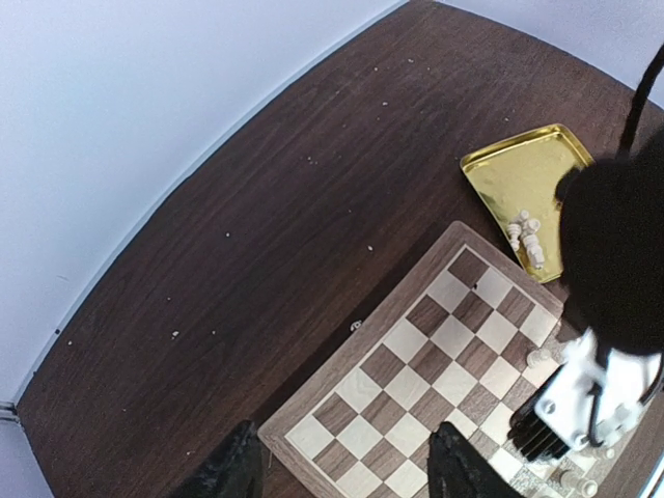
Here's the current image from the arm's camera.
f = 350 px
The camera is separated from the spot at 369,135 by 17.4 inches.
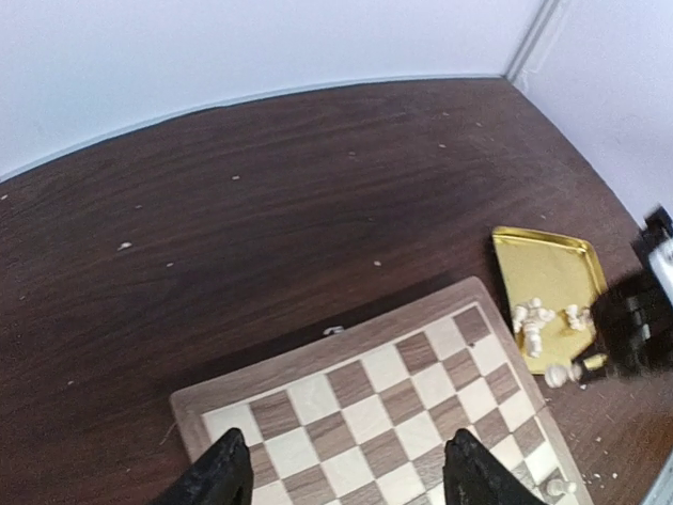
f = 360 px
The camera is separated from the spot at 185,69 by 15.6 inches.
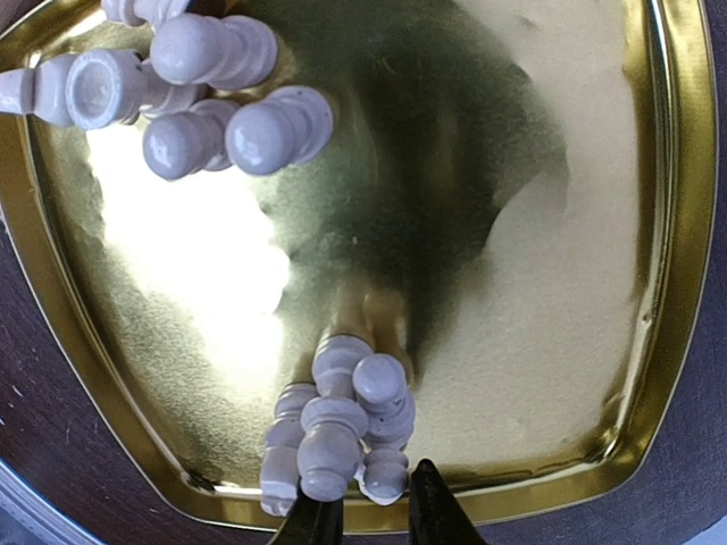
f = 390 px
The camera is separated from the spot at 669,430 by 4.6 inches.
